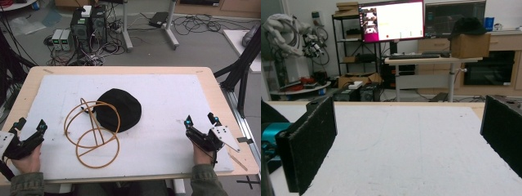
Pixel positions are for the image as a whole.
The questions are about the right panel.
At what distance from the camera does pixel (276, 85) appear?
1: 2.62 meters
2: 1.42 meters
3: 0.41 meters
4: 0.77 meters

1

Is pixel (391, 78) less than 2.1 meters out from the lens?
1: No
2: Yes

1

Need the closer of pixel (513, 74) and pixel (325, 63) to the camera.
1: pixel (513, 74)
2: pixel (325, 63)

1

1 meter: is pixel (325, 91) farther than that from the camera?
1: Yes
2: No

1

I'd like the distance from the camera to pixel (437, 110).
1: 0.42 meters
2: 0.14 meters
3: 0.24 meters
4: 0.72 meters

1

